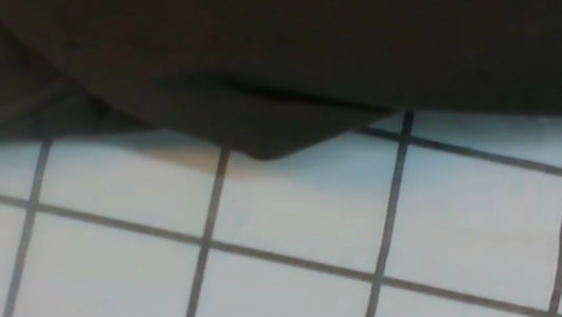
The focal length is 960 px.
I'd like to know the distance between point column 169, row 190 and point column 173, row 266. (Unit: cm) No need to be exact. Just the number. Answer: 2
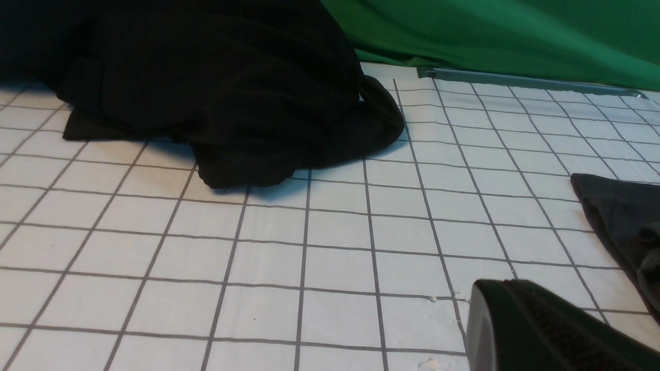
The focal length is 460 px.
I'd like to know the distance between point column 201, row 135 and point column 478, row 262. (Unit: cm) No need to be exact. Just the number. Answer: 22
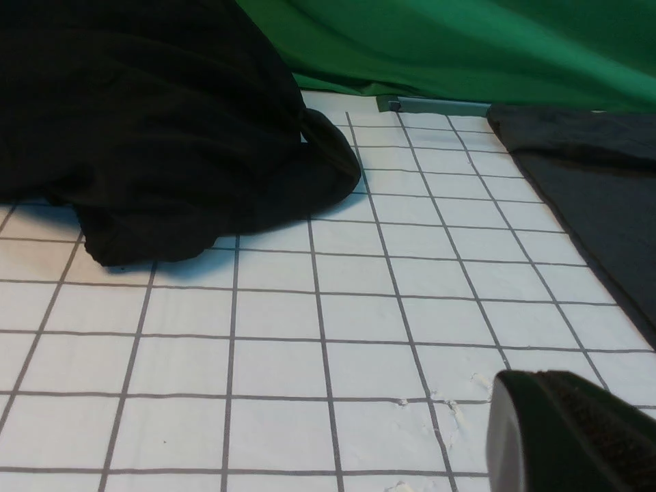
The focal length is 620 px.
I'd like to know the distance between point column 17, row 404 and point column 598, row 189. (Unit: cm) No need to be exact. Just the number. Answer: 43
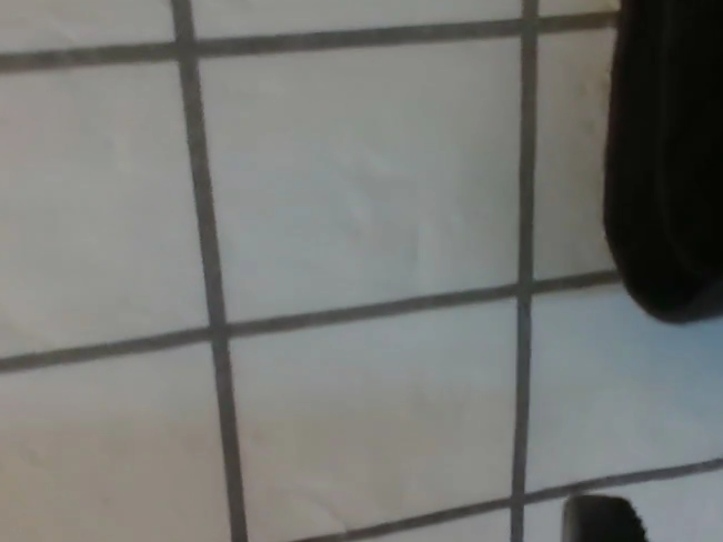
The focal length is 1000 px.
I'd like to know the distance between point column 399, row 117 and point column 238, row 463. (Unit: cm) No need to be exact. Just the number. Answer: 6
